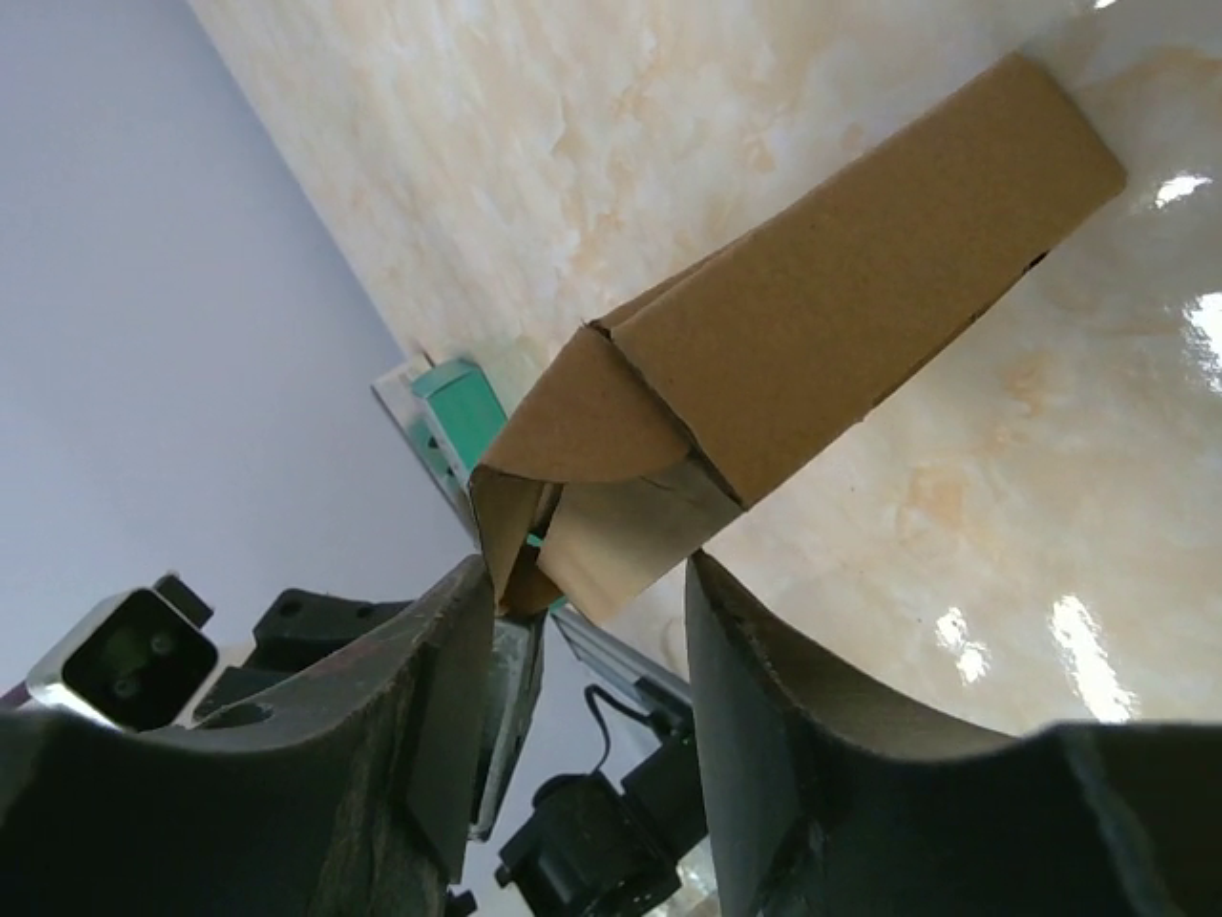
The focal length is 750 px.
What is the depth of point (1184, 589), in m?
0.142
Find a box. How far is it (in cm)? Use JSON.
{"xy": [690, 400], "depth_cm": 9.7}
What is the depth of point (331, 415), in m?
0.691
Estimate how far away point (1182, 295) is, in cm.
11.3
